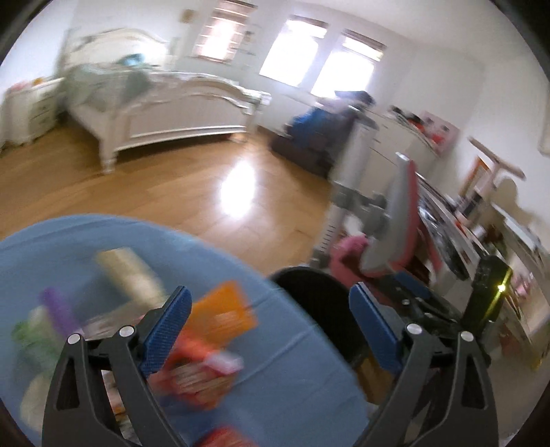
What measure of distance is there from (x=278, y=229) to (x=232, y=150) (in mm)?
1246

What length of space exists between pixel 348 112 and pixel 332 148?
56.3 centimetres

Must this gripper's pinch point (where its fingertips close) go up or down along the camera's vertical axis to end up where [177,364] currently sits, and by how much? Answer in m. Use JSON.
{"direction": "down", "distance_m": 0.067}

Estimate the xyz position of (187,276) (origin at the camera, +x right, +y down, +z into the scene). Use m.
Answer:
(-0.096, 0.055, 0.230)

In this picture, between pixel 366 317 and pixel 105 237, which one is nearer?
pixel 366 317

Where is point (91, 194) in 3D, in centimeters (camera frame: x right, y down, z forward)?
(-105.9, -21.0, 90.7)

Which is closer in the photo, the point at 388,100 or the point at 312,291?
the point at 312,291

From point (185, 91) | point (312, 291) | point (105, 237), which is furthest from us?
point (185, 91)

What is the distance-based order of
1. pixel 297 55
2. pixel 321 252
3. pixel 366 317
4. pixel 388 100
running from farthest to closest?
pixel 297 55 → pixel 388 100 → pixel 321 252 → pixel 366 317

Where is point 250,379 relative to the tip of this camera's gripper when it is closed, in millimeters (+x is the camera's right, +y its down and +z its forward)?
(-19, 114, 40)

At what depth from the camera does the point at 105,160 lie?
101.4 centimetres

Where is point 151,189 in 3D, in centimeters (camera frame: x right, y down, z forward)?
(-75.2, -25.8, 117.5)

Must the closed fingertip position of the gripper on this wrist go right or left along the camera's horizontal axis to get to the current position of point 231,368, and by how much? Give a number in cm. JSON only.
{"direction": "left", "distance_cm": 3.0}

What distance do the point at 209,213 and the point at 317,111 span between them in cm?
194.1

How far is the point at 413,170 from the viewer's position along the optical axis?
18.57 inches

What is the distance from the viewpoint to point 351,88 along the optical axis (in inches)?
97.57

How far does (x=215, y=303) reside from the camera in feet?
0.602

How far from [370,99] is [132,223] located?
9.593ft

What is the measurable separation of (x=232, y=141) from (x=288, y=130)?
2.428ft

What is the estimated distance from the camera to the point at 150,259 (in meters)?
0.221

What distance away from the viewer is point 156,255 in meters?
0.230

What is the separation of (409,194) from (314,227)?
116.5cm

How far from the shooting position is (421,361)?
47 mm

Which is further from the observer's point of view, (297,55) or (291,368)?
(297,55)

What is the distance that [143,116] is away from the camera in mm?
1097

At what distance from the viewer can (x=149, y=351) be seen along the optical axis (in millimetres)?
61

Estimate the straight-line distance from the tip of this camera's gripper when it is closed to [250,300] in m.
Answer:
0.124
